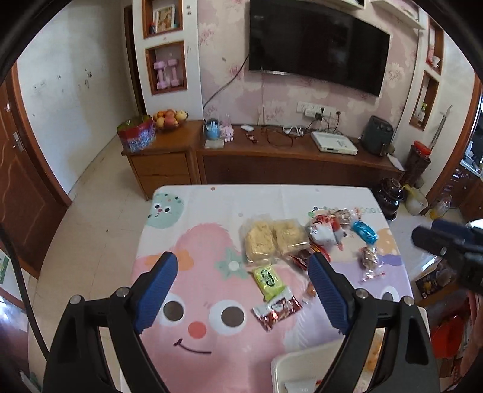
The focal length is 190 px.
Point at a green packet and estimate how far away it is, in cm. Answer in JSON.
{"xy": [270, 285], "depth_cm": 31.2}
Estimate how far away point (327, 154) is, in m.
1.16
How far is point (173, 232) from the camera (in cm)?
40.3
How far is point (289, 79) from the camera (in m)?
1.09
